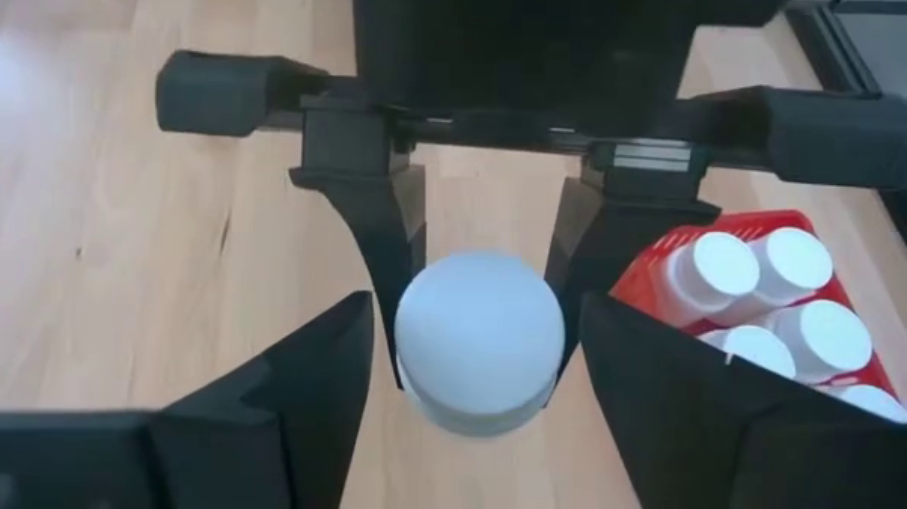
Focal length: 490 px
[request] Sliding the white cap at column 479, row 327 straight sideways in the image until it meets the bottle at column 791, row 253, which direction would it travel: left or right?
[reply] right
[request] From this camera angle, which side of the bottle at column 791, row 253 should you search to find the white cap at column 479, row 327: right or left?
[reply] left
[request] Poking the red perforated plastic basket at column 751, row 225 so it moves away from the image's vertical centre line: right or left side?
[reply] left
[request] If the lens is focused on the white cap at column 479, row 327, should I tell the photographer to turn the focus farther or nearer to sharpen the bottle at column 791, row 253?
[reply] farther
